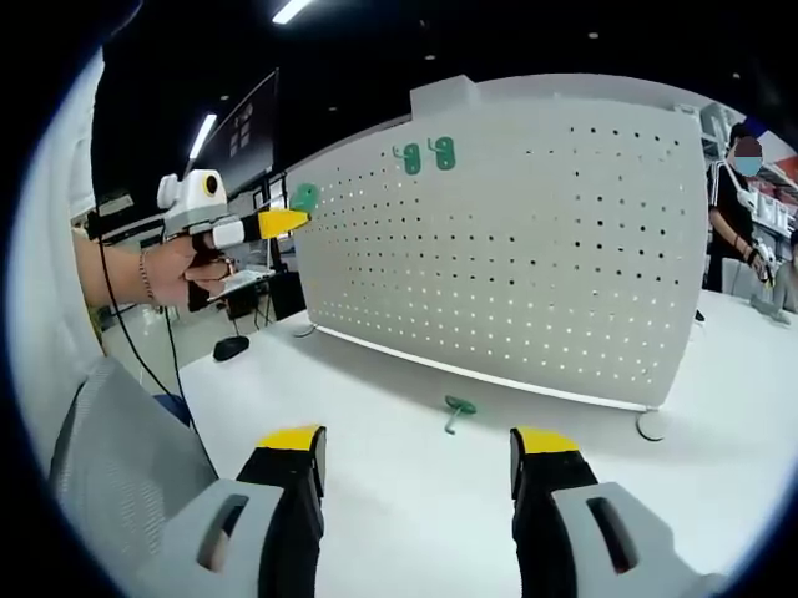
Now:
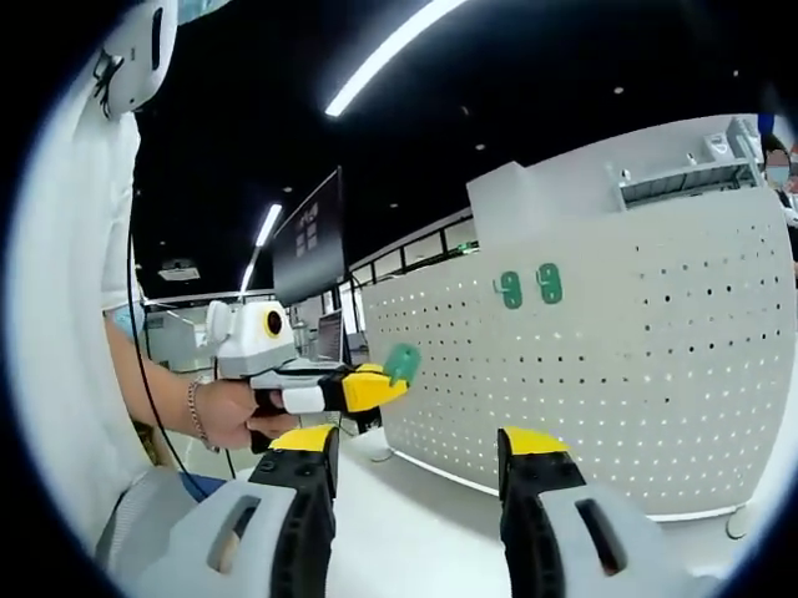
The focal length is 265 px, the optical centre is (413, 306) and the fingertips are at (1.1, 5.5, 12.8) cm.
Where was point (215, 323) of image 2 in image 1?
[165, 193]
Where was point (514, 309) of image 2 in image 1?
[413, 175]
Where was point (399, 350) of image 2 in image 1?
[302, 190]
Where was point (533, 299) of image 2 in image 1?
[429, 166]
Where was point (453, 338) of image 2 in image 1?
[362, 203]
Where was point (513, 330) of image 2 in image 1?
[412, 194]
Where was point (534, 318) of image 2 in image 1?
[431, 182]
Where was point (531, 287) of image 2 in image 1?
[429, 156]
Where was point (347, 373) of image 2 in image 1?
[262, 213]
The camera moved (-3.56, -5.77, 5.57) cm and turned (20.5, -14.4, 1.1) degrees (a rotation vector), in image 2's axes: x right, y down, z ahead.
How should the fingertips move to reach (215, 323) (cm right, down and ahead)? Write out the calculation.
Match in image 1: (165, 193)
Lens distortion: too large to triangulate
Depth by eye ≈ 19.1 cm
Right of the camera ≈ -18.1 cm
Down from the camera ≈ 1.5 cm
Offset = (right, down, depth) − fingertips = (-18.1, 1.5, 19.1) − (1.1, 5.5, 12.8) = (-19.2, -4.0, 6.3) cm
If I closed now, would that point be between the fingertips? no
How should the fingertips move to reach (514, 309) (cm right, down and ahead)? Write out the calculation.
Match in image 1: (413, 175)
Lens distortion: too large to triangulate
Depth by eye ≈ 30.0 cm
Right of the camera ≈ 12.0 cm
Down from the camera ≈ 0.4 cm
Offset = (right, down, depth) − fingertips = (12.0, 0.4, 30.0) − (1.1, 5.5, 12.8) = (10.9, -5.1, 17.2) cm
If I closed now, would that point be between the fingertips? no
